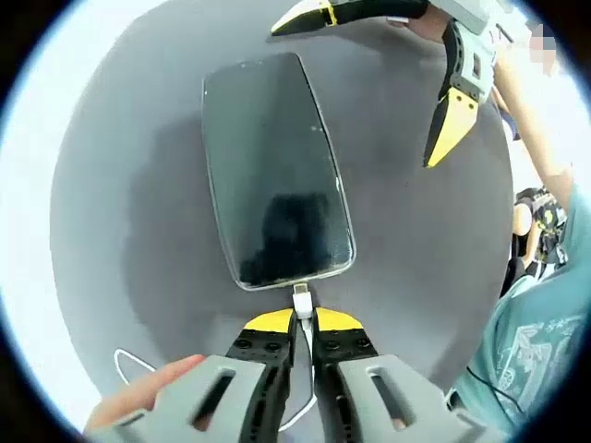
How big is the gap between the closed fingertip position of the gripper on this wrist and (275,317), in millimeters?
32

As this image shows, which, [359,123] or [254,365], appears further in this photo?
[359,123]

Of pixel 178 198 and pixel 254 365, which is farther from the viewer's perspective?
pixel 178 198

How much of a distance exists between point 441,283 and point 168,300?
21.4 centimetres

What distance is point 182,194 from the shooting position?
11.4 centimetres

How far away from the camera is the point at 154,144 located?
11.3 cm

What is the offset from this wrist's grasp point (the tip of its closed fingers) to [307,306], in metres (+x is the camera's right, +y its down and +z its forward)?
(0.007, 0.001, -0.014)

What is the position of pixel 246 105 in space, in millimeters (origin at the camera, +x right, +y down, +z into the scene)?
(-37, -80, 112)

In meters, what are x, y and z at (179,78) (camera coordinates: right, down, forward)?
(-0.108, -0.128, 0.112)

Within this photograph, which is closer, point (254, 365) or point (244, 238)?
point (254, 365)

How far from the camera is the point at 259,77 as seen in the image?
0.113 metres

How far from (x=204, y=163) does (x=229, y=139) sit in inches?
0.91

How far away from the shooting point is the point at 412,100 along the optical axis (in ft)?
0.387

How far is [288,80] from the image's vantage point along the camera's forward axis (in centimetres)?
11.3

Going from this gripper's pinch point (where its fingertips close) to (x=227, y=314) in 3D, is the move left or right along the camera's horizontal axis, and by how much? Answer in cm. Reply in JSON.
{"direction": "left", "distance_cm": 4.7}

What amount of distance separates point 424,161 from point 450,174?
0.056 m

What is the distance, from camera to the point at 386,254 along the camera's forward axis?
0.119 metres

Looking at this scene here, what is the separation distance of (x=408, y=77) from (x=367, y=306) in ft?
0.640

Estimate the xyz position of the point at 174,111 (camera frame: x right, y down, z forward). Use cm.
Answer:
(-10.1, -8.9, 11.3)

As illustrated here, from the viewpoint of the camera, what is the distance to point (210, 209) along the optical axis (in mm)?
114

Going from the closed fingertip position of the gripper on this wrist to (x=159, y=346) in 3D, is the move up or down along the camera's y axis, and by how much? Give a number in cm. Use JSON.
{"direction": "down", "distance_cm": 6.3}

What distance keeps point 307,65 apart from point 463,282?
0.734 feet

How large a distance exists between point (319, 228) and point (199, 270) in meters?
0.084

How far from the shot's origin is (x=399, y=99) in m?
0.118

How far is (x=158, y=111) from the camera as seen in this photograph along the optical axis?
0.368 ft
